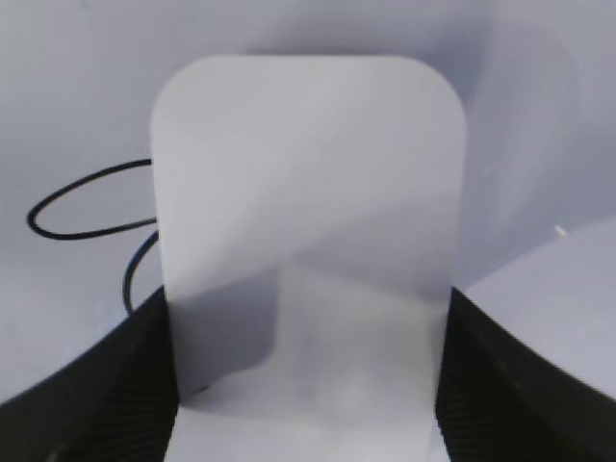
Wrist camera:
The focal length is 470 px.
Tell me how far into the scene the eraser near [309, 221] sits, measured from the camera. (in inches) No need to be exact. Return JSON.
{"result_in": 4}
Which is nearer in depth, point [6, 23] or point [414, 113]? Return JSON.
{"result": "point [414, 113]"}
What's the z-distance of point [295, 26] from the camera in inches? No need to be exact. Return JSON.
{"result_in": 4}
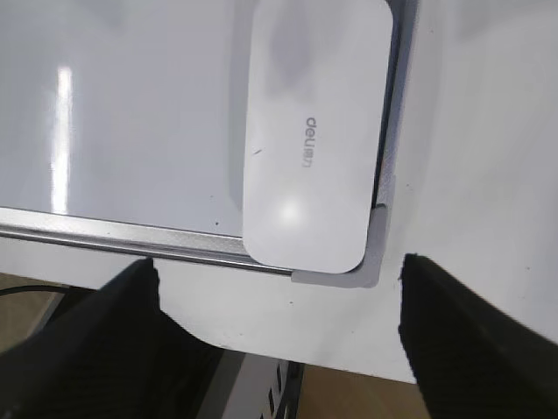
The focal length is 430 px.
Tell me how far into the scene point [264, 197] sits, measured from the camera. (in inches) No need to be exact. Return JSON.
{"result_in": 8}
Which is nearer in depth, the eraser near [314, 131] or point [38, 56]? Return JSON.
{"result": "eraser near [314, 131]"}
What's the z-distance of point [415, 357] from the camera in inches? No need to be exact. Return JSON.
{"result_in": 4}
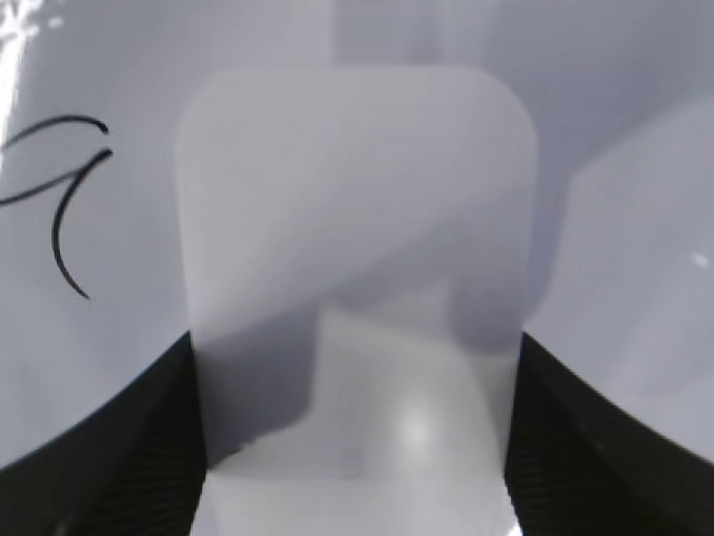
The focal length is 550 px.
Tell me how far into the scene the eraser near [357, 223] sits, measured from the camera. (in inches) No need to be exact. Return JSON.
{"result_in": 4}
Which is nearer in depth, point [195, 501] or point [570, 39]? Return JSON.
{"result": "point [195, 501]"}
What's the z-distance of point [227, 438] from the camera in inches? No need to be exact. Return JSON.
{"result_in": 4}
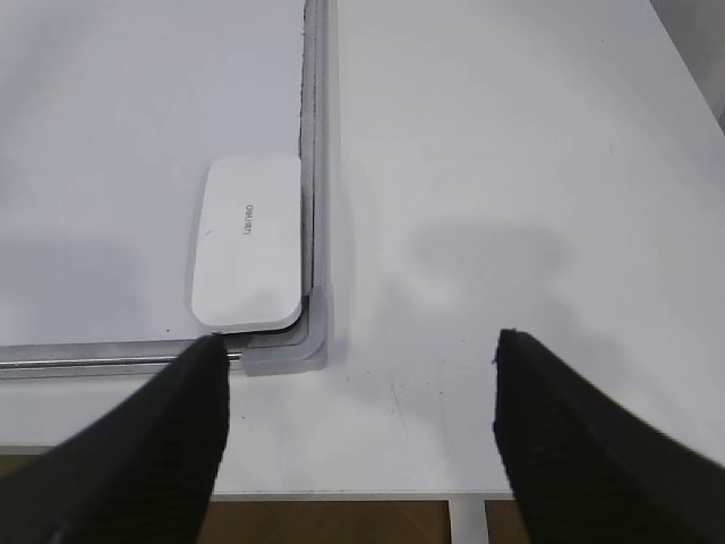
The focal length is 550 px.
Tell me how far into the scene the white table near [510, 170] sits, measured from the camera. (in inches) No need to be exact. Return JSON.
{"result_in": 16}
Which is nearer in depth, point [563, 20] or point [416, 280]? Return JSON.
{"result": "point [416, 280]"}
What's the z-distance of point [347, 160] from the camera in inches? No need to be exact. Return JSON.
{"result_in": 16}
